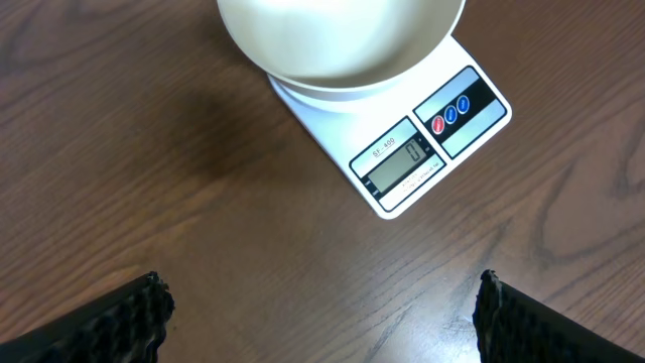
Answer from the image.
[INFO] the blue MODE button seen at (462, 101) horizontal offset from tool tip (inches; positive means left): -4.8
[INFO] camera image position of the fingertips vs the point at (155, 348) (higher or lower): higher
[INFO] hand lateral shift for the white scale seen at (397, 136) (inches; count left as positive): -2.5
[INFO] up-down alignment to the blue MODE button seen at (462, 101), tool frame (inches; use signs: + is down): -0.3
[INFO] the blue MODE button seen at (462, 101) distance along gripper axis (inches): 8.7
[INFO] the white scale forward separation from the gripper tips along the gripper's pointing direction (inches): 8.0
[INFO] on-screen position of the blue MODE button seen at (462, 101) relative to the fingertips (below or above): above
